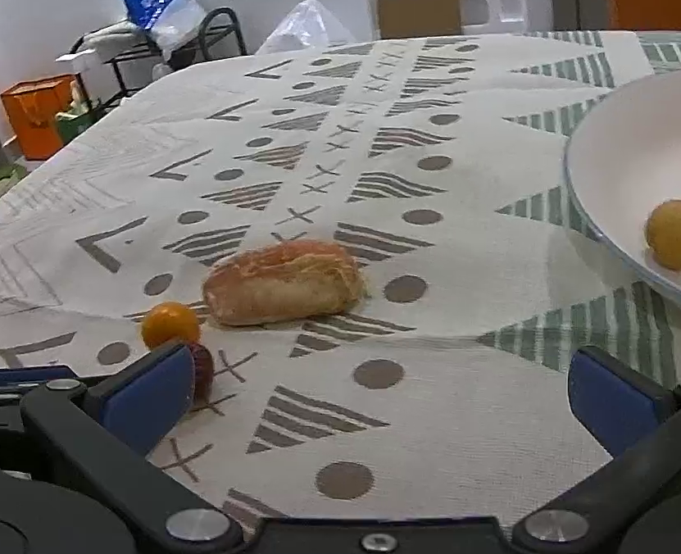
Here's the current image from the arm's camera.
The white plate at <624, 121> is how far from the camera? 264 mm.
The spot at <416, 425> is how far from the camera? 201 mm.
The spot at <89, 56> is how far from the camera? 1887 mm.
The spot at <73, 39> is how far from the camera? 2120 mm.
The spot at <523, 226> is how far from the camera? 264 mm.
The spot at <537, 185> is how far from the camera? 285 mm.
